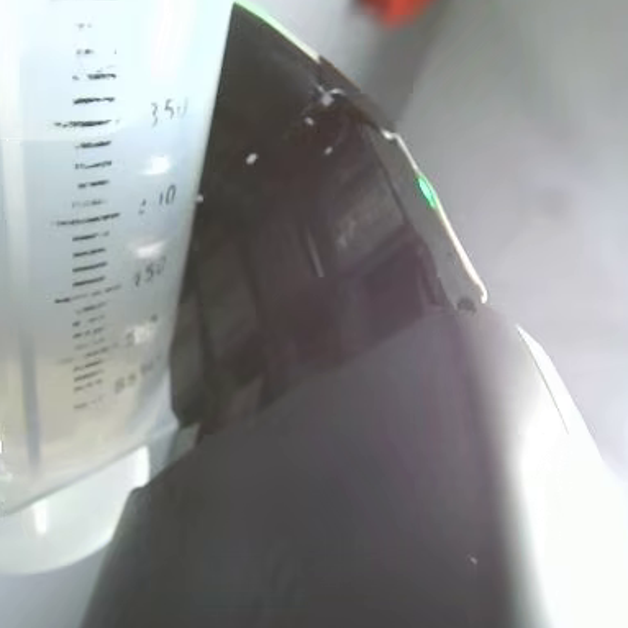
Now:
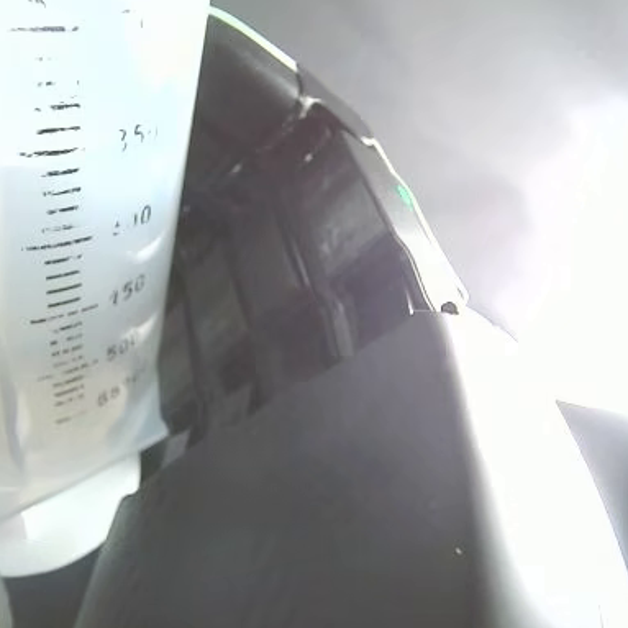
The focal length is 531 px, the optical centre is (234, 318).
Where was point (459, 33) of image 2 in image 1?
out of view
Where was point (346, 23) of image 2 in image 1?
[567, 150]
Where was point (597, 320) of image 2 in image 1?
out of view
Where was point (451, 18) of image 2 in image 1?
out of view
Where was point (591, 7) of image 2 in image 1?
out of view
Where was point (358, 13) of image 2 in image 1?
[583, 143]
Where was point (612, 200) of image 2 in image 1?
out of view
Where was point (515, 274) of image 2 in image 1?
out of view
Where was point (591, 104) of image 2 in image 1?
out of view
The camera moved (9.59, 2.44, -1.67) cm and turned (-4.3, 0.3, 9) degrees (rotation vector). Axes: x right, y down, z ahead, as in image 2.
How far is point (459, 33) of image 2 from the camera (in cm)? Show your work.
In image 1: out of view, so can't triangulate
Depth ≈ 27.3 cm
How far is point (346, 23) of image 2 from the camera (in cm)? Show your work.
In image 1: (567, 150)
Lens distortion: small
Without the rotation = (567, 150) rotated by (4.3, -0.3, -9) degrees = (539, 54)
Shift in x = 539 - 346 = 193 px
Pixels from centre = 539 - 234 = 305 px
Depth = (focal length × move right - pixels from centre × move ahead) / shift = (531 × 9.59 - 305 × (-1.67)) / 193 = (5092.29 - (-509.35)) / 193 = 5601.64 / 193 = 29.0 cm
